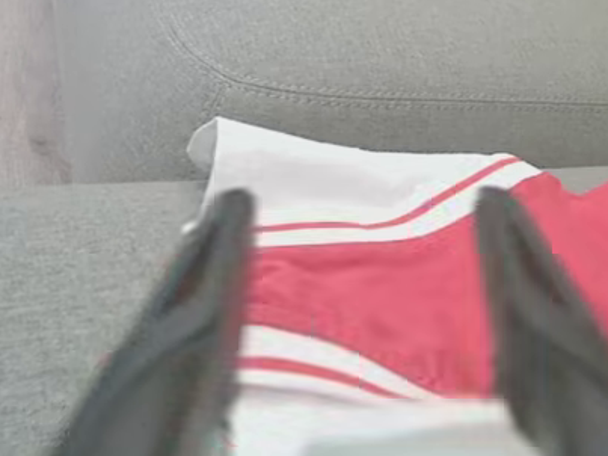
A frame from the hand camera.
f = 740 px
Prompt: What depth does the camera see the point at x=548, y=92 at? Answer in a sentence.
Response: Looking through the camera, the point at x=548, y=92 is about 49.6 cm away.

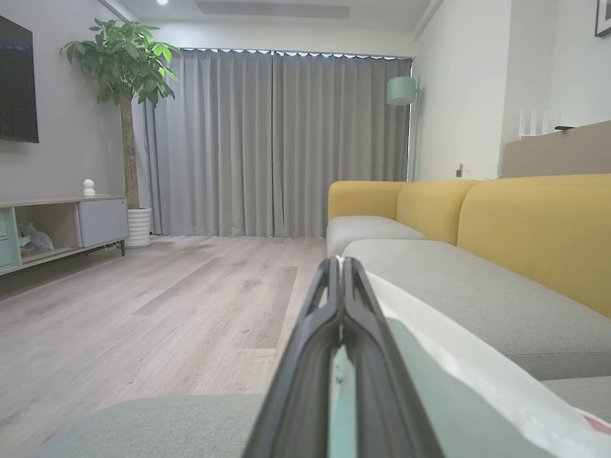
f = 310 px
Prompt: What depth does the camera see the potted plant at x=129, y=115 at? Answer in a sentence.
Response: Looking through the camera, the potted plant at x=129, y=115 is about 289.4 cm away.

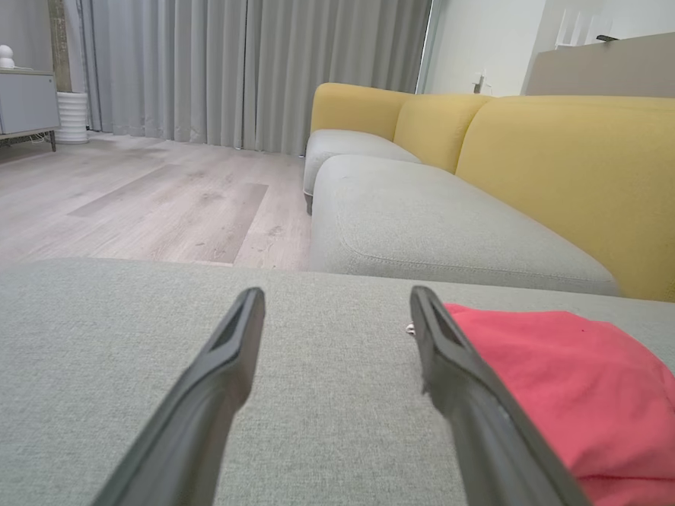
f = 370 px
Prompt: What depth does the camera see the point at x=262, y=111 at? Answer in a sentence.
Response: Looking through the camera, the point at x=262, y=111 is about 339.1 cm away.

